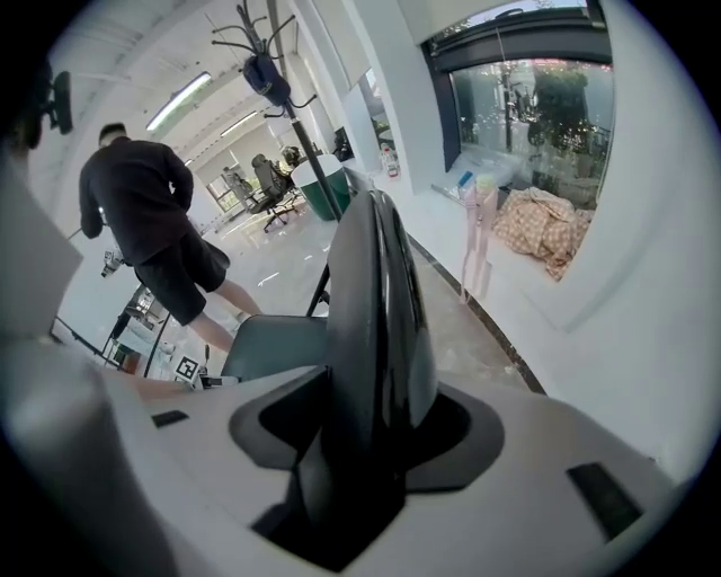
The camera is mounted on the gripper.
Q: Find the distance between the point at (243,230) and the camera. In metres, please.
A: About 3.549 metres
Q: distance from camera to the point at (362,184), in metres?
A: About 1.780 metres
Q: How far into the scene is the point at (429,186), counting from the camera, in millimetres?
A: About 840 millimetres
